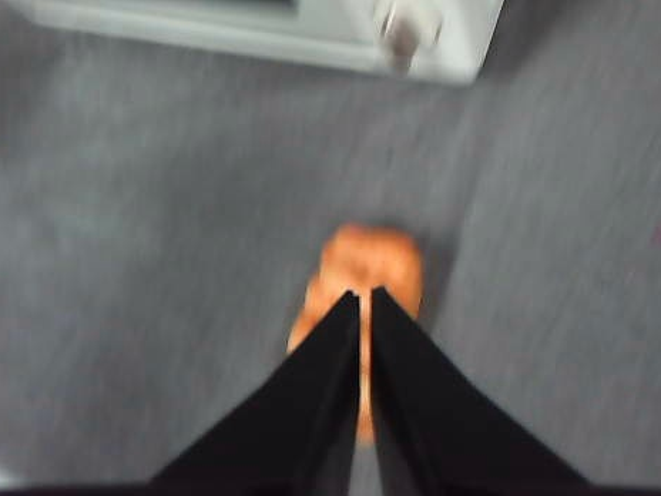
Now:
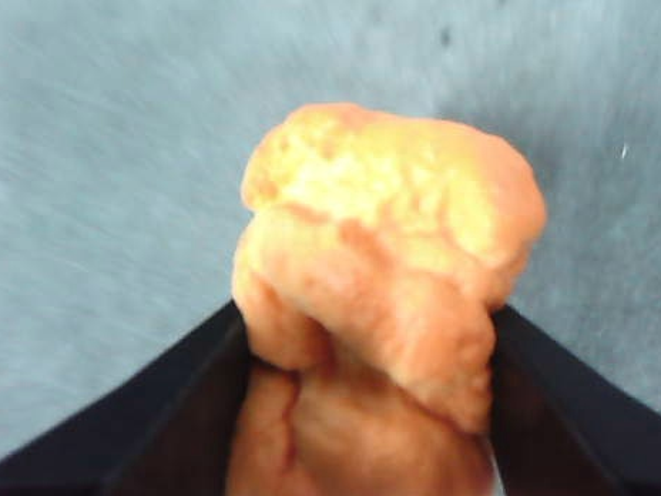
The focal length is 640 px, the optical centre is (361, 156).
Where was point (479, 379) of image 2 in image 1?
moved
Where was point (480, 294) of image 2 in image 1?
moved
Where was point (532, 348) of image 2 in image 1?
on the gripper
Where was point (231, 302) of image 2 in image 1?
on the gripper
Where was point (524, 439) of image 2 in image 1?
on the gripper
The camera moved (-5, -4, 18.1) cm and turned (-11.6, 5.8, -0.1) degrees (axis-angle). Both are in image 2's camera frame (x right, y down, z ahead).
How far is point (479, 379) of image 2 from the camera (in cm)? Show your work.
Same point in image 1: it moved, so can't triangulate
Depth by eye ≈ 9.3 cm
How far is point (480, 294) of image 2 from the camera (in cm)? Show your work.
Same point in image 1: it moved, so can't triangulate
Depth by eye ≈ 9.2 cm
